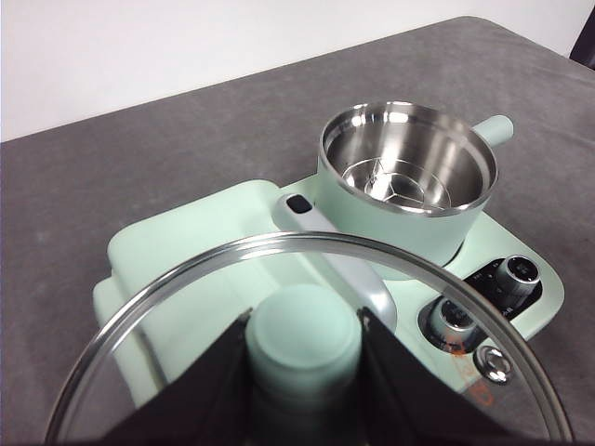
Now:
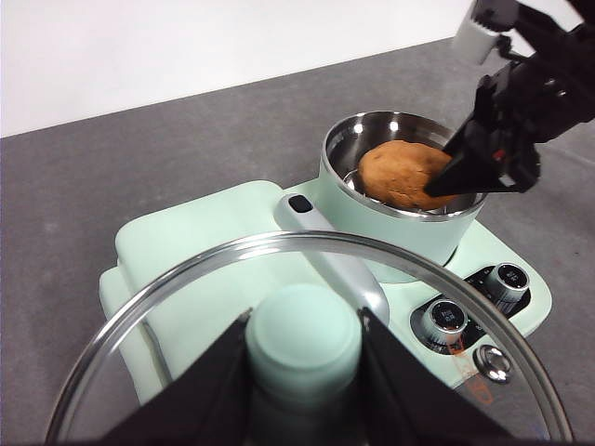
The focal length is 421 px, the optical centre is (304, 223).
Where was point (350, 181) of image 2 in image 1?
[349, 177]
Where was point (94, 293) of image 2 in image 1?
[89, 305]
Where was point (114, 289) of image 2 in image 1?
[109, 301]
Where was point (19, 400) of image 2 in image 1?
[16, 419]
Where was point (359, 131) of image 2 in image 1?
[357, 124]
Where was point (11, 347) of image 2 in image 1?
[7, 364]
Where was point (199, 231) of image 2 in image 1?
[194, 236]
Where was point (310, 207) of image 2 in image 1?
[309, 207]
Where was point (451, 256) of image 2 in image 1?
[458, 250]
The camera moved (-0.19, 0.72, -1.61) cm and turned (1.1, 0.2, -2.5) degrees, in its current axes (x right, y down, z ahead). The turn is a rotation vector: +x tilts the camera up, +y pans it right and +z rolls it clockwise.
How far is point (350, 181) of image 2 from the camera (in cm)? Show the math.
In image 1: (349, 177)
Lens distortion: small
With the camera's turn undone = (349, 177) rotated by (-1.1, -0.2, 2.5) degrees = (349, 187)
Parallax in y = 187 − 181 = 6 px, too small to triangulate
Estimated depth ≈ 42.0 cm
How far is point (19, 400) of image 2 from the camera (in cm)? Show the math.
In image 1: (16, 419)
Lens distortion: small
With the camera's turn undone = (16, 419) rotated by (-1.1, -0.2, 2.5) degrees = (3, 416)
Parallax in x = 3 − 19 = -16 px
Pixels from centre = 3 − 304 = -301 px
Depth = (focal length × move right − pixels from centre × move ahead) / parallax = (421 × (-0.19) − (-301) × (-1.61)) / (-16) = (-79.99 − 484.61) / (-16) = -564.6 / (-16) = 35.3 cm
